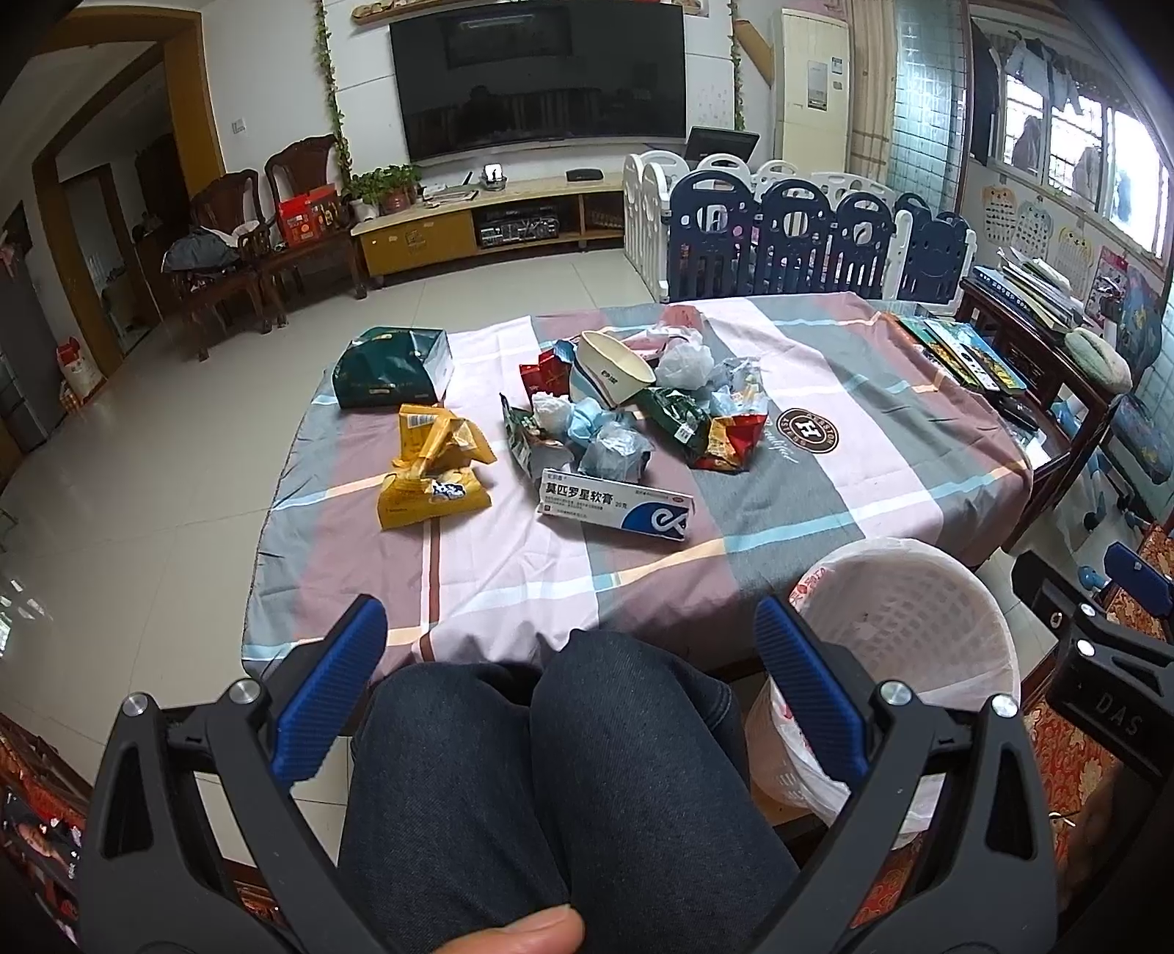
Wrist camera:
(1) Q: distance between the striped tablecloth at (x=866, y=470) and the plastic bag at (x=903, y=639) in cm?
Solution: 20.8
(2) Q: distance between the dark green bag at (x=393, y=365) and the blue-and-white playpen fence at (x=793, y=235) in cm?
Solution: 170.5
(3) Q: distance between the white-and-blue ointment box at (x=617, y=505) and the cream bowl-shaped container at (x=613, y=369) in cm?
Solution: 16.0
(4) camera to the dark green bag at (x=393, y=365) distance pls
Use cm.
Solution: 55.2
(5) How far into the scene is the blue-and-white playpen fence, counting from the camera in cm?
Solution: 149.7
